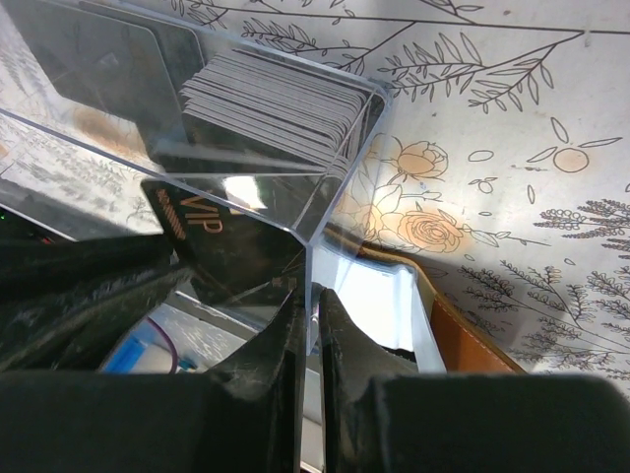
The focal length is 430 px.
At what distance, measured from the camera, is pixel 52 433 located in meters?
0.031

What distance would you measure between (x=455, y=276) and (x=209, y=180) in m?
0.123

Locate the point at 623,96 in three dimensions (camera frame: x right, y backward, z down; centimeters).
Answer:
(7.6, -10.5, -3.5)

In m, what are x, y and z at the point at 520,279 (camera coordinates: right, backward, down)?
(0.086, -0.177, 0.018)

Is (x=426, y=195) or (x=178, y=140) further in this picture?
(x=426, y=195)

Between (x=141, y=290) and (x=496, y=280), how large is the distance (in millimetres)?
143

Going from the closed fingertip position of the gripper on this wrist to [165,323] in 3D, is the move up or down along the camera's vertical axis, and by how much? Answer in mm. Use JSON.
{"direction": "down", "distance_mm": 100}

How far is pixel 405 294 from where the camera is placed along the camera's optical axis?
20.8 centimetres

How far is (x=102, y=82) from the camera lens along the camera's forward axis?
198 millimetres

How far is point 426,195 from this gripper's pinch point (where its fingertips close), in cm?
5.8

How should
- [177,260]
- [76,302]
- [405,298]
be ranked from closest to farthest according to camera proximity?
1. [76,302]
2. [177,260]
3. [405,298]

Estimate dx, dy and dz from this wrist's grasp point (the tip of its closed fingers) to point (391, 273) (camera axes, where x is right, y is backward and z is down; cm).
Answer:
(3.7, -5.1, -0.3)

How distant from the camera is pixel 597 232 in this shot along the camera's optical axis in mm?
140

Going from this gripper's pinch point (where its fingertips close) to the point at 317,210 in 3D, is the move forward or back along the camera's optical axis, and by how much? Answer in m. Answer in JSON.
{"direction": "back", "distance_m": 0.032}

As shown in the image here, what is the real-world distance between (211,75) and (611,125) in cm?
11.6

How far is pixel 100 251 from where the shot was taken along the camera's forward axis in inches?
5.08

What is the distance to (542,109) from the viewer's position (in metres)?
0.116

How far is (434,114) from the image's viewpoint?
0.439 ft

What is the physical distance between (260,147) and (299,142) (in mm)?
11

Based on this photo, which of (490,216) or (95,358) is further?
(490,216)

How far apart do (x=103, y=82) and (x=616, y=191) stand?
21.0 cm

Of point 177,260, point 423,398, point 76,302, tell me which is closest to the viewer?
point 423,398

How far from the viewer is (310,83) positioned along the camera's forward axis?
134mm

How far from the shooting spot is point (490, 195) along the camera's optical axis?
0.489 feet

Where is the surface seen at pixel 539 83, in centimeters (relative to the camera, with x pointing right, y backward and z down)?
(5.9, -11.2, -4.0)

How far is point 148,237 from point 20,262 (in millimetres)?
39

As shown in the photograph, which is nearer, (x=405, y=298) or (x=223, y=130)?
(x=223, y=130)
